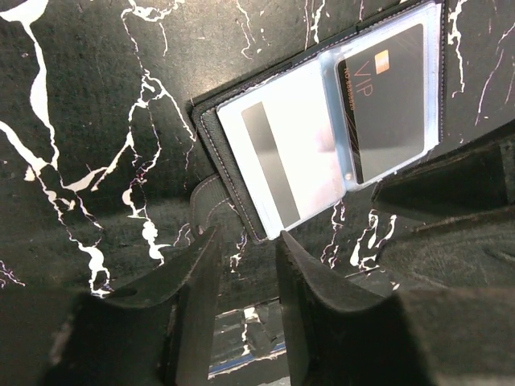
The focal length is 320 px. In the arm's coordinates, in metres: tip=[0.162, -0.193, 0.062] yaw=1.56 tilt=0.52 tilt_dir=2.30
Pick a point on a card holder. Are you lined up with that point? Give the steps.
Card holder: pixel (204, 116)
Where the gripper would land: (218, 189)
Error right in the picture: about -0.004 m
Error up in the picture: about 0.045 m
Picture right, in the arm's axes = (cos(yaw), sin(yaw)) = (cos(1.56), sin(1.56)) = (0.011, 1.000)
Picture up, in the arm's axes = (-sin(yaw), cos(yaw)) = (-1.000, 0.011)
Move = error right * picture right + error up * picture up = -0.004 * (0.011, 1.000) + 0.045 * (-1.000, 0.011) = (-0.045, -0.004) m
New position = tip + move = (0.162, -0.193) + (-0.045, -0.004) = (0.117, -0.197) m
Length of the move = sqrt((-0.045)^2 + (-0.004)^2) = 0.045 m
Lined up (within 0.02 m)? 0.045 >= 0.02, so no
